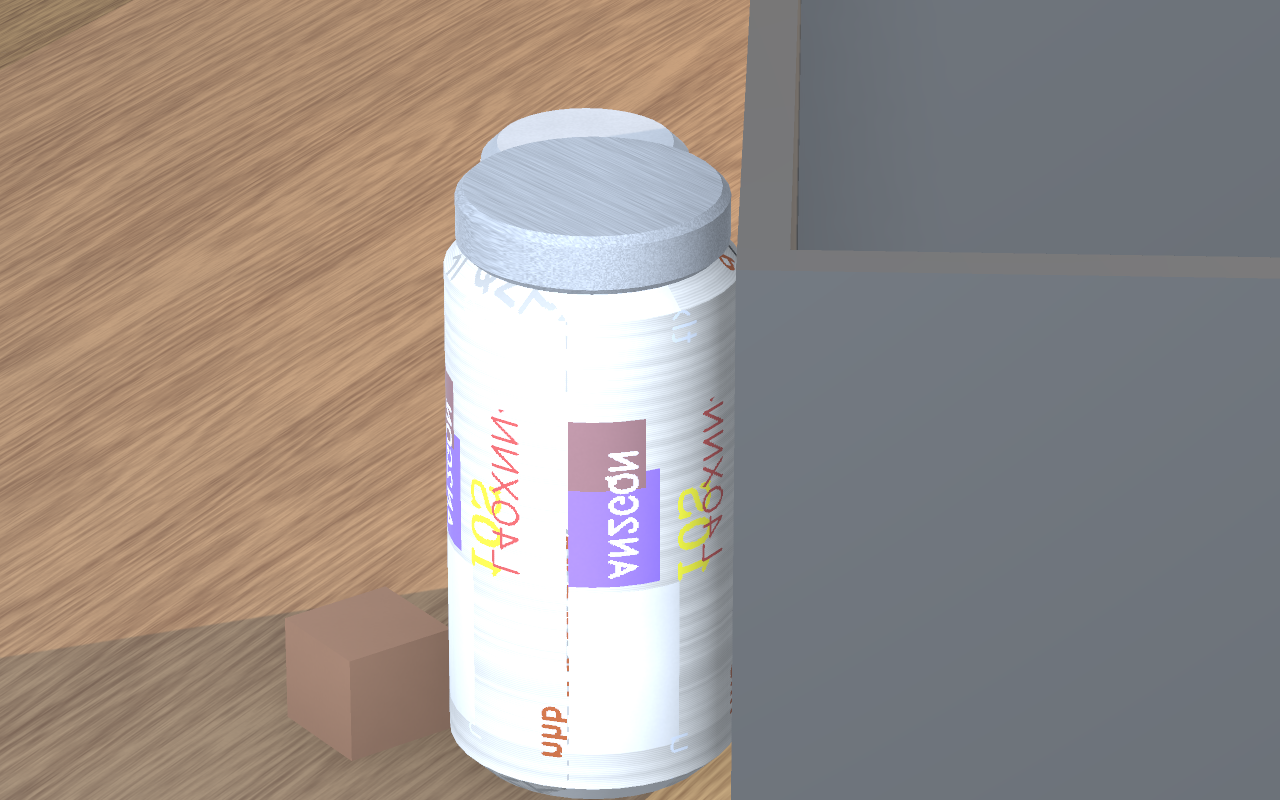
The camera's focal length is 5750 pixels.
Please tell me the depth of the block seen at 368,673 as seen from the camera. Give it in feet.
~4.7 feet
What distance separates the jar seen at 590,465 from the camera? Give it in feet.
~4.5 feet
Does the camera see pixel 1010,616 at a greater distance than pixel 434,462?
no
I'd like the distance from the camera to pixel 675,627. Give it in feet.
~4.6 feet
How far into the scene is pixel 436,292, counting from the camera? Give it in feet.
~5.6 feet
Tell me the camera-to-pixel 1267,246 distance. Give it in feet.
~4.8 feet
